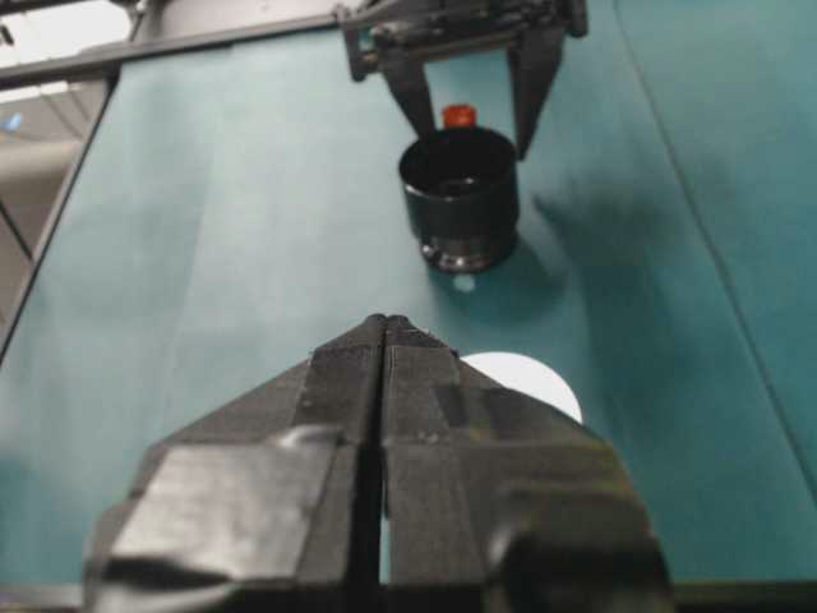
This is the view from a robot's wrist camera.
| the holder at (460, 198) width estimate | 6.7 cm |
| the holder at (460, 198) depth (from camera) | 45.3 cm |
